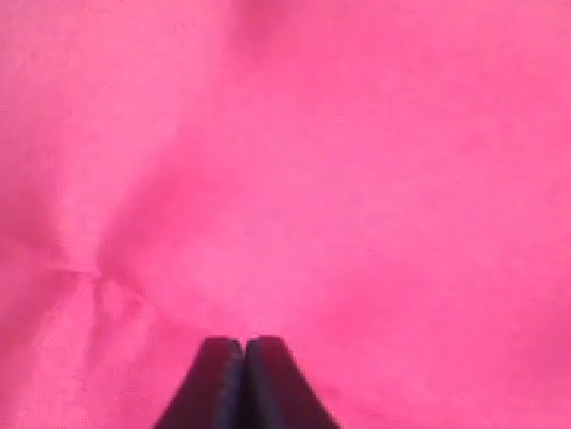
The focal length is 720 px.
The distance between the camera and the small pucker at <88, 274> comes out to twenty centimetres.
The distance between the camera and point <49, 366> comes out to nineteen centimetres.
The distance between the camera and point <306, 192> comes out to twenty centimetres.
The distance between the camera and point <463, 382> comes out to nineteen centimetres.
The distance between the camera and point <570, 139> comes out to twenty centimetres.
